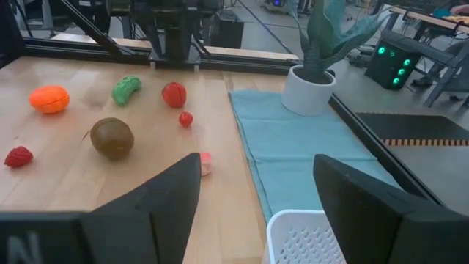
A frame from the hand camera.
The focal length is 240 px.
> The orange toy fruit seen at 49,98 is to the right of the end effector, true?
no
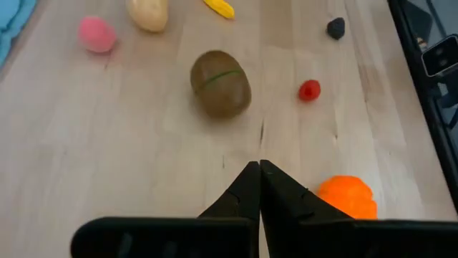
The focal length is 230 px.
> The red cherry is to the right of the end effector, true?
yes
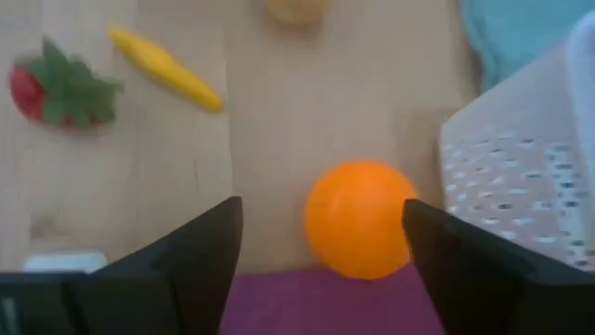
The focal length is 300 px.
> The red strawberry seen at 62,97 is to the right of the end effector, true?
no
